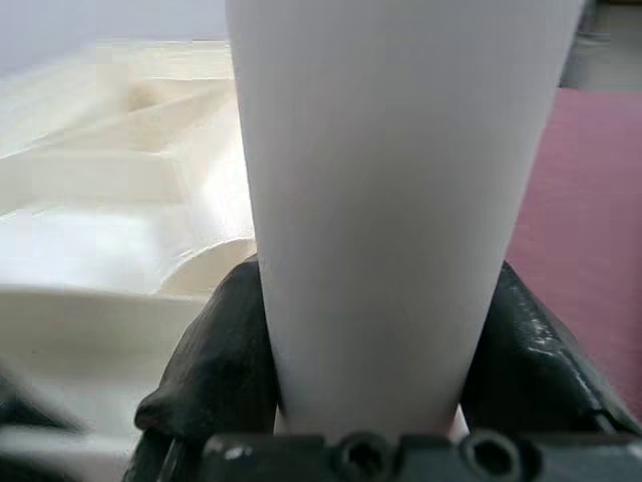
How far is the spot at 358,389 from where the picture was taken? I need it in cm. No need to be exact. 6 cm
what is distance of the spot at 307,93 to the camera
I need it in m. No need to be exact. 0.06 m
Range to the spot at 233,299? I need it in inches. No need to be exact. 3 in
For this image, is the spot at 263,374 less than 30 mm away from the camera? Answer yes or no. no
